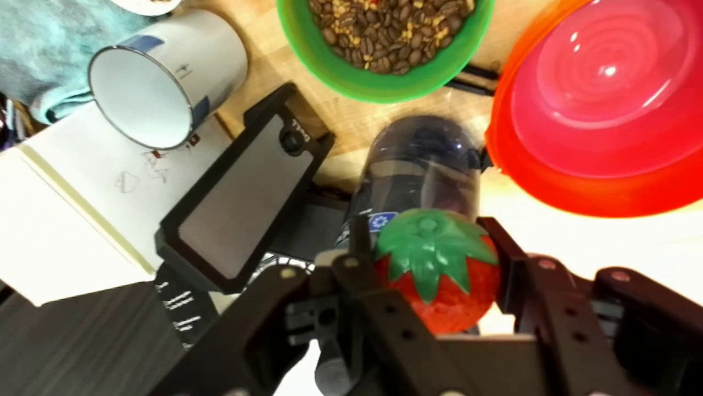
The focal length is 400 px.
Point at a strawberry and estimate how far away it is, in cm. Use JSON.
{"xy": [439, 278], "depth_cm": 12.7}
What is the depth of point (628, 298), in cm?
10.9
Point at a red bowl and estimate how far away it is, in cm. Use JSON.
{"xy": [599, 195], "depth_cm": 28.1}
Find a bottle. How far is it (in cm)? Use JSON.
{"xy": [419, 179], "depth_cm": 25.3}
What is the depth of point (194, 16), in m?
0.291
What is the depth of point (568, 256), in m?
0.377
